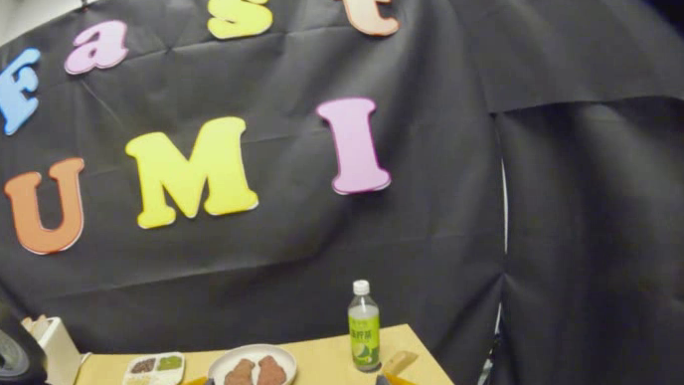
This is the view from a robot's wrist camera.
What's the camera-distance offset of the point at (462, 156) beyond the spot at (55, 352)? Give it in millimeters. 542
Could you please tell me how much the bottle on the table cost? I can't tell from the photo.
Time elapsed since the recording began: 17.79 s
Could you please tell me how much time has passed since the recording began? 17.79 seconds.
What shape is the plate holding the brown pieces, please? Round.
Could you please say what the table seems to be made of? It looks like wood.
